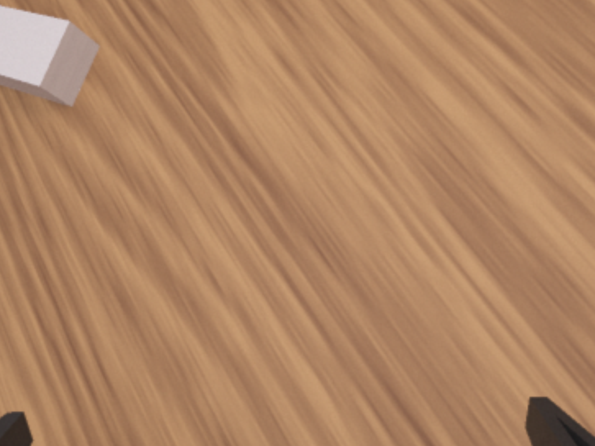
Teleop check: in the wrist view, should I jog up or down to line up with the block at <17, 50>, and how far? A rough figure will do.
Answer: Around 0.04 metres up, I think.
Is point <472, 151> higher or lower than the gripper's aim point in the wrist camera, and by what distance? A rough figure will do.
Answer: Nudge it 0.02 metres up.
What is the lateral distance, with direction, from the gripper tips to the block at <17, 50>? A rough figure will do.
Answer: That's 0.12 metres left.
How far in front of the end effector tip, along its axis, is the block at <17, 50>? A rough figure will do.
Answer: Still 0.17 metres.
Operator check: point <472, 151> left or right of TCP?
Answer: Looks like right.
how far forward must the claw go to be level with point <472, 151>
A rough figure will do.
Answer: It's 0.10 metres.
